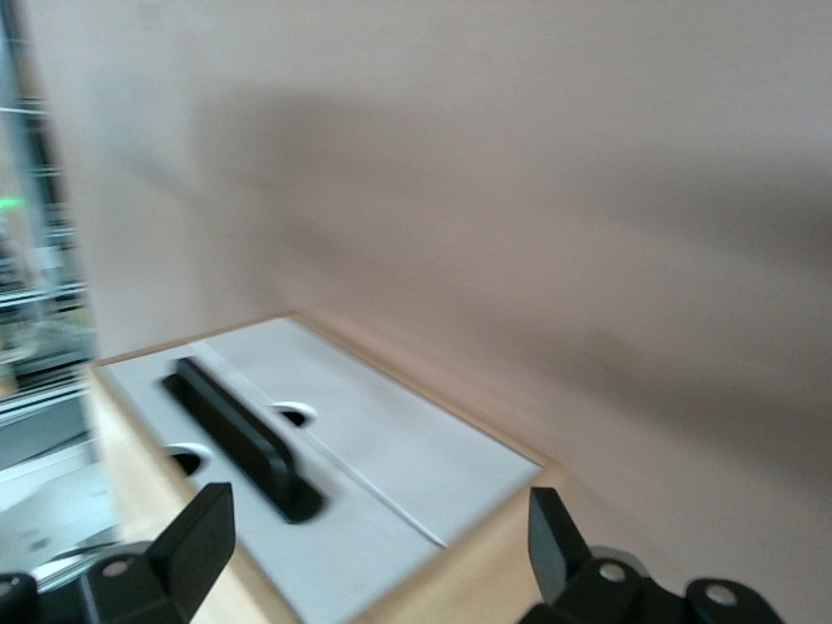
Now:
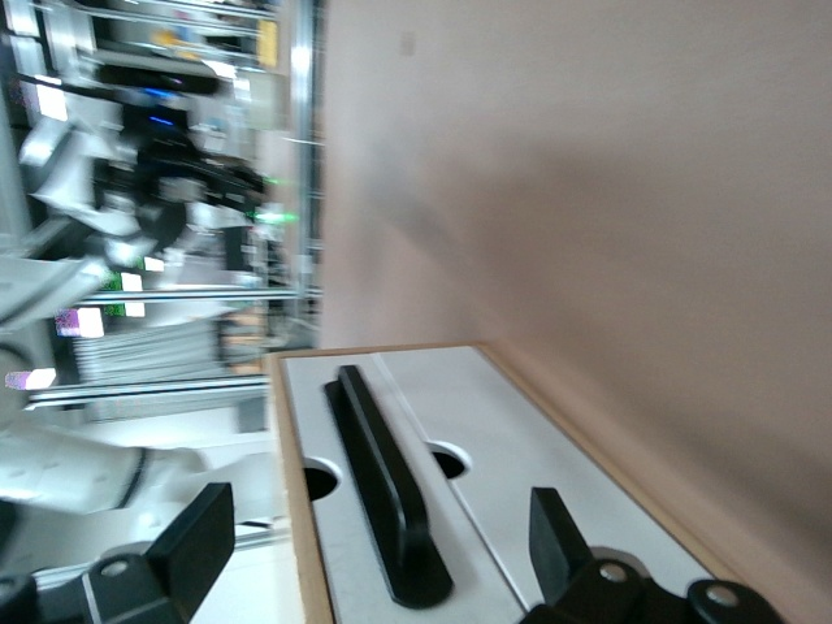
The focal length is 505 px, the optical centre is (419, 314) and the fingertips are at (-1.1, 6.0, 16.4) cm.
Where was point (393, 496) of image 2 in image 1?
[265, 449]
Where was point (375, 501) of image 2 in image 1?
[246, 460]
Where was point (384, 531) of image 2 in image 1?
[262, 478]
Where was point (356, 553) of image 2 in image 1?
[245, 501]
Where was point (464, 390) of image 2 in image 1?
[291, 356]
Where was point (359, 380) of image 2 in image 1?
[196, 368]
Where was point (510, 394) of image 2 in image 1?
[330, 351]
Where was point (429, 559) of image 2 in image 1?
[304, 487]
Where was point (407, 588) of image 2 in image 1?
[292, 510]
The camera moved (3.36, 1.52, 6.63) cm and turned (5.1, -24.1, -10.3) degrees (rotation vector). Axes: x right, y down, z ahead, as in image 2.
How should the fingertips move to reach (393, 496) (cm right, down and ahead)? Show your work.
In image 1: (265, 449)
Lens distortion: small
Corrected for the turn = (265, 449) rotated by (-5.1, 24.1, 10.3) degrees = (455, 481)
Parallax in x = 455 - 393 = 62 px
Pixels from centre = 455 - 419 = 36 px
Depth = (focal length · move right - pixels from centre · move ahead) / parallax = (505 · 3.36 - 36 · 6.63) / 62 = (1696.8 - 238.68) / 62 = 1458.12 / 62 = 23.5 cm
Right of the camera = (x - centre x) · depth / focal length = (393 - 419) · 23.5 / 505 = -1.2 cm
Down from the camera = (y - centre y) · depth / focal length = (496 - 314) · 23.5 / 505 = 8.5 cm
From the fingertips = (right, down, depth) - fingertips = (-1.2, 8.5, 23.5) - (-1.1, 6.0, 16.4) = (-0.1, 2.5, 7.1) cm
Would the fingertips close on that exact spot? no
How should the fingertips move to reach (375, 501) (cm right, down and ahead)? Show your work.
In image 1: (246, 460)
Lens distortion: small
Corrected for the turn = (246, 460) rotated by (-5.1, 24.1, 10.3) degrees = (436, 486)
Parallax in x = 436 - 375 = 61 px
Pixels from centre = 436 - 419 = 17 px
Depth = (focal length · move right - pixels from centre · move ahead) / parallax = (505 · 3.36 - 17 · 6.63) / 61 = (1696.8 - 112.71) / 61 = 1584.09 / 61 = 26.0 cm
Right of the camera = (x - centre x) · depth / focal length = (375 - 419) · 26.0 / 505 = -2.3 cm
Down from the camera = (y - centre y) · depth / focal length = (501 - 314) · 26.0 / 505 = 9.6 cm
From the fingertips = (right, down, depth) - fingertips = (-2.3, 9.6, 26.0) - (-1.1, 6.0, 16.4) = (-1.2, 3.6, 9.6) cm
Would the fingertips close on that exact spot? no
